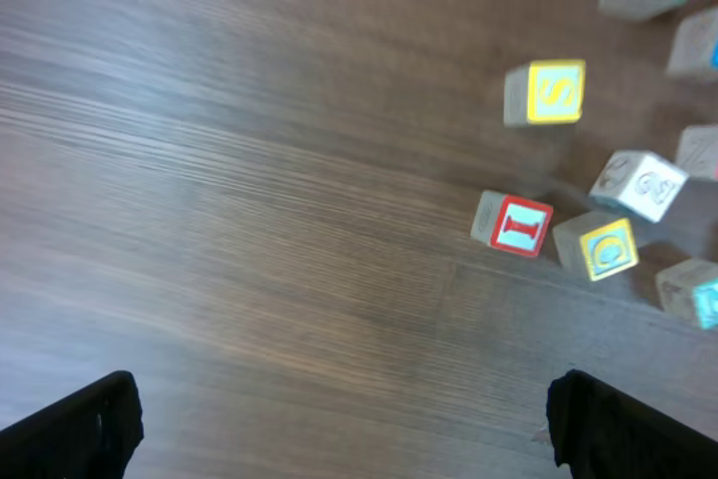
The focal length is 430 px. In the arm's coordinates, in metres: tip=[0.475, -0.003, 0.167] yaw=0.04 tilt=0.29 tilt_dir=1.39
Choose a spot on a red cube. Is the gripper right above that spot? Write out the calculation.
Red cube: at (513, 222)
Spot straight below the gripper: (333, 248)
Gap right in the picture ≈ 0.099 m
Gap up in the picture ≈ 0.020 m
Picture right, in the arm's axes = (cos(yaw), sin(yaw)) = (cos(0.04), sin(0.04)) = (0.999, 0.040)
Picture up, in the arm's axes = (-sin(yaw), cos(yaw)) = (-0.040, 0.999)
Move = gap right * picture right + gap up * picture up = 0.099 * (0.999, 0.040) + 0.020 * (-0.040, 0.999) = (0.098, 0.024) m
New position = tip + move = (0.475, -0.003) + (0.098, 0.024) = (0.573, 0.021) m
Distance to move = sqrt(0.098^2 + 0.024^2) = 0.101 m
Lined up (within 0.02 m)? 0.101 >= 0.02, so no
